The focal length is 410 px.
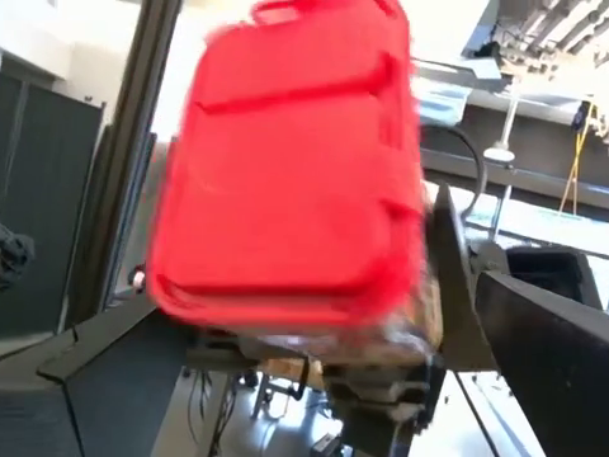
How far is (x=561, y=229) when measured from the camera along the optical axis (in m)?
4.10

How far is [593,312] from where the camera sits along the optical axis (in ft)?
0.26

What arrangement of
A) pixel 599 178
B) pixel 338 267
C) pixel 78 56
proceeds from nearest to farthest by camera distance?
pixel 338 267, pixel 78 56, pixel 599 178

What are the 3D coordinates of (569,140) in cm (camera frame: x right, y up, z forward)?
(258.8, 86.2, 399.2)

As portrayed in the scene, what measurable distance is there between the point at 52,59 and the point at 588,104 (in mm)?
4564

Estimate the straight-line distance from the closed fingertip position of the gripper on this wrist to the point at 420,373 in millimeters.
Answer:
94

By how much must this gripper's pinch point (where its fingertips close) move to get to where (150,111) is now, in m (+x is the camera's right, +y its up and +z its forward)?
(-0.173, 0.141, 0.325)

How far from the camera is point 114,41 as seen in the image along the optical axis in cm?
356.5

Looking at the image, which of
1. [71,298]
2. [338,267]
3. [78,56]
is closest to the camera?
[338,267]

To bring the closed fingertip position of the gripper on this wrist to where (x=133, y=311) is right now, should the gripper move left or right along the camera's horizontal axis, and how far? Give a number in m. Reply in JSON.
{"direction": "left", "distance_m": 0.045}

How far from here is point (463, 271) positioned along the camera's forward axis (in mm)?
128

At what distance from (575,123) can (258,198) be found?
15.418 ft

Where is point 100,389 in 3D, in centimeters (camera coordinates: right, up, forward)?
(-3.3, -2.6, 6.6)

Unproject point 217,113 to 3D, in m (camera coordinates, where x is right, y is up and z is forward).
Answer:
(-0.015, 0.020, 0.074)

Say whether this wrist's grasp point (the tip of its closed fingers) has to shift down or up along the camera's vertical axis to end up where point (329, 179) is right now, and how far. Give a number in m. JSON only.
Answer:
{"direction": "up", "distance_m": 0.025}

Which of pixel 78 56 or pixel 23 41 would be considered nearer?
pixel 23 41

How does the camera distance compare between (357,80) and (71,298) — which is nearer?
(357,80)

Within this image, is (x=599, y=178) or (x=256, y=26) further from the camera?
(x=599, y=178)

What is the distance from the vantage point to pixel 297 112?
69mm

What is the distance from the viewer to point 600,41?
2.74 m

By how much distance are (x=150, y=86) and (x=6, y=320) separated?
2.97m

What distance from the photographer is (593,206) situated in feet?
13.24

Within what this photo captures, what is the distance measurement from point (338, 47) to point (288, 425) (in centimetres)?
260.9

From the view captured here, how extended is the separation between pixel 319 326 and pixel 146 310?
0.132 ft

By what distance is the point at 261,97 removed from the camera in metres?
0.07

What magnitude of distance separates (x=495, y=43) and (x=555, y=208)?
6.811 ft

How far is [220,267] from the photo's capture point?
2.46 inches
